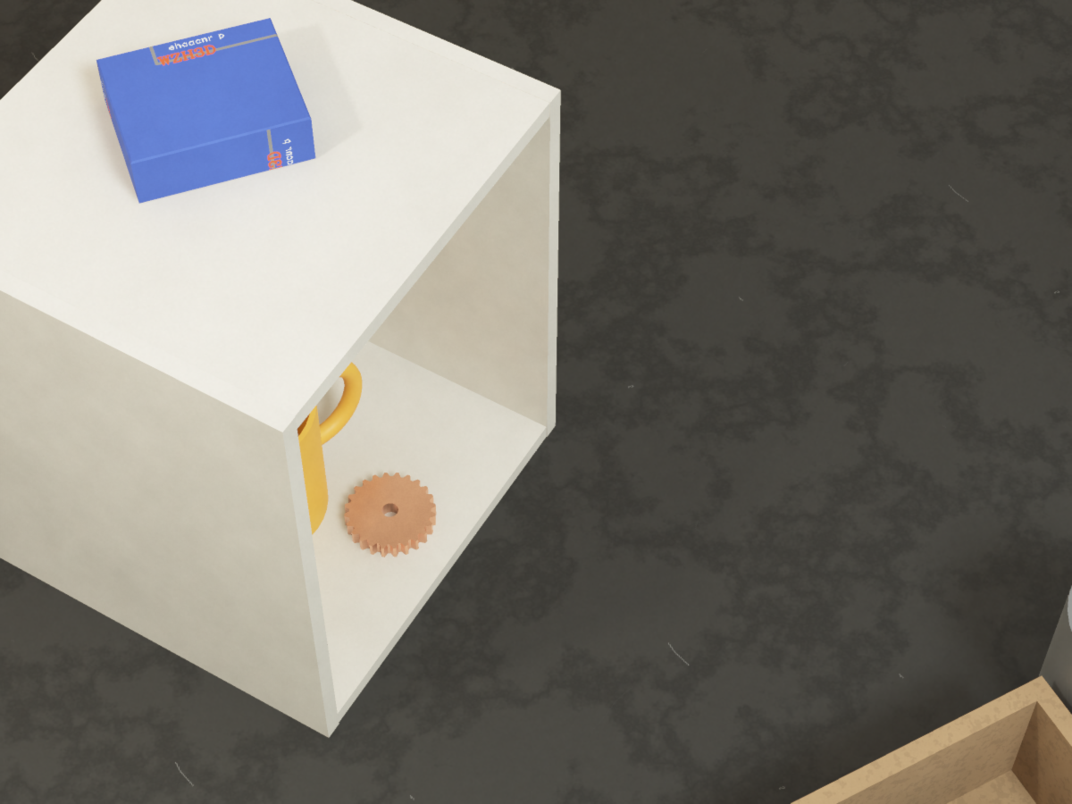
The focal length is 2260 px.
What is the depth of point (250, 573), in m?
1.063
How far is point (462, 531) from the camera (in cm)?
122.2
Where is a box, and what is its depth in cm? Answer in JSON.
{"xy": [206, 110], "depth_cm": 101.4}
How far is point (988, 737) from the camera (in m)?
1.091
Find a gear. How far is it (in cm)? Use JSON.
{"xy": [396, 527], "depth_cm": 121.3}
